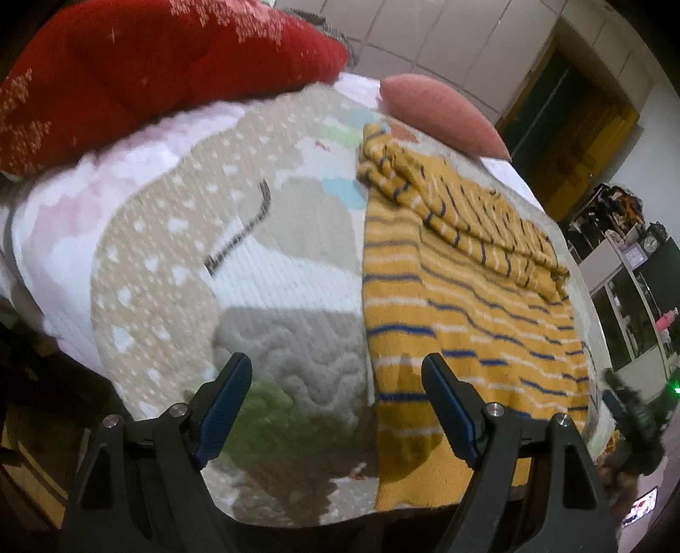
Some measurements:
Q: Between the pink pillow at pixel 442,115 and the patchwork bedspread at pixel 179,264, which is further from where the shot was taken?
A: The more distant is the pink pillow.
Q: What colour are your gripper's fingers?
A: Black and dark blue
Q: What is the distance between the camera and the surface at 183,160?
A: About 21.3cm from the camera.
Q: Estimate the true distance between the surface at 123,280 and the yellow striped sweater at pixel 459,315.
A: Looks like 25.4cm.
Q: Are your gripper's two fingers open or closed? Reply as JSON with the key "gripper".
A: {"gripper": "open"}
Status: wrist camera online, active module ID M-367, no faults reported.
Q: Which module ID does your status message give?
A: M-367
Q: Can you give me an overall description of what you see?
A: I'm looking at a bed with a patterned, patchwork-style cover and a striped knitted garment lying on it. A large red padded item and a pillow are towards the far side of the bed. Behind it are a panelled wall and a doorway, with cluttered shelves off to the right.
